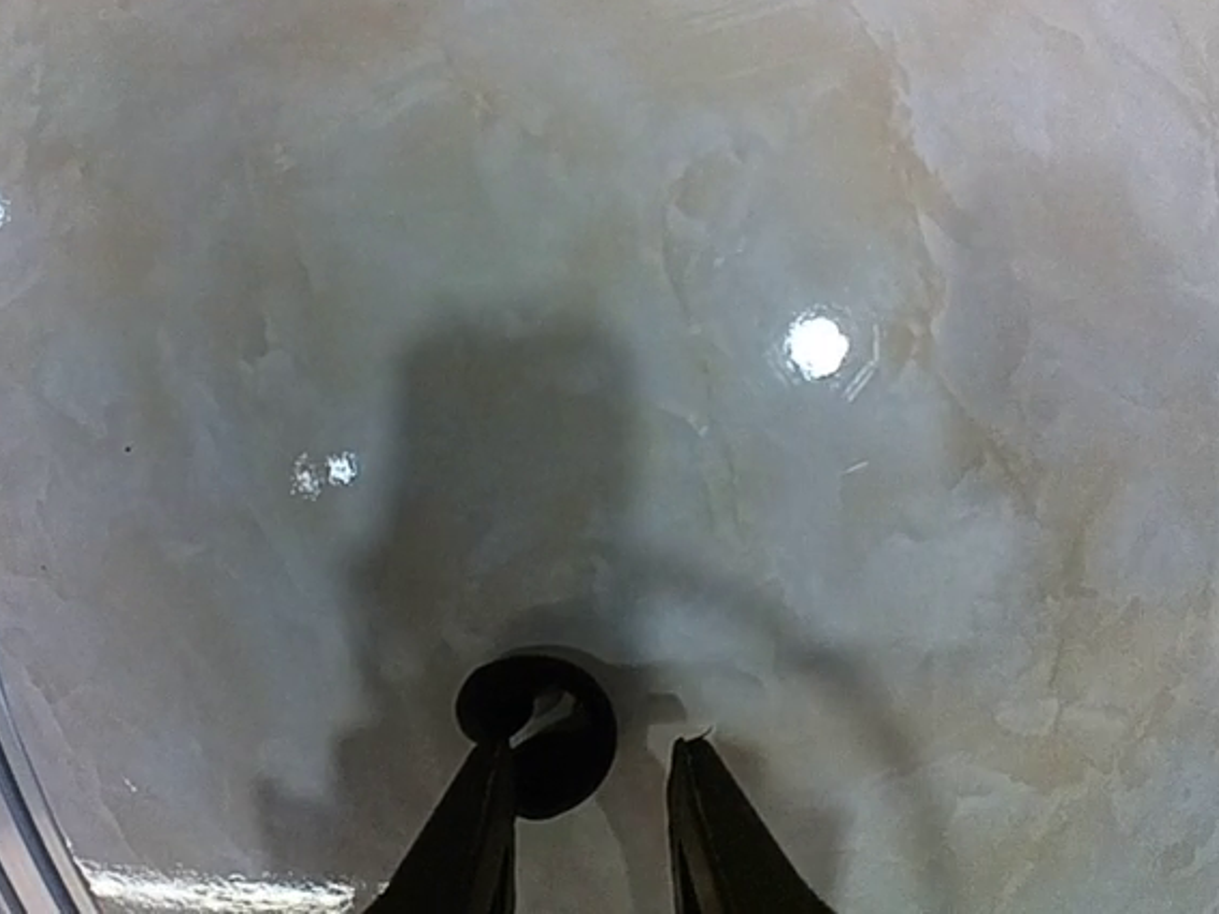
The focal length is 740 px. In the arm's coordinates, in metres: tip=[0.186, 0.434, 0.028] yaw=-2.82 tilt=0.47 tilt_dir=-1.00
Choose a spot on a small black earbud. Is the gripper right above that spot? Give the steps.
Small black earbud: pixel (575, 755)
Going straight down, the gripper lands at: (601, 730)
Gap right in the image ≈ -0.004 m
Gap up in the image ≈ -0.004 m
Image right, in the arm's axes = (cos(yaw), sin(yaw)) = (cos(-2.82), sin(-2.82)) = (-0.949, -0.316)
Image up, in the arm's axes = (-sin(yaw), cos(yaw)) = (0.316, -0.949)
Move = gap right * image right + gap up * image up = -0.004 * (-0.949, -0.316) + (-0.004) * (0.316, -0.949) = (0.003, 0.005) m
Target = tip + move = (0.186, 0.434) + (0.003, 0.005) = (0.189, 0.439) m
Distance to move = sqrt(0.003^2 + 0.005^2) = 0.006 m
Lined up (within 0.02 m)? 0.006 < 0.02, so yes
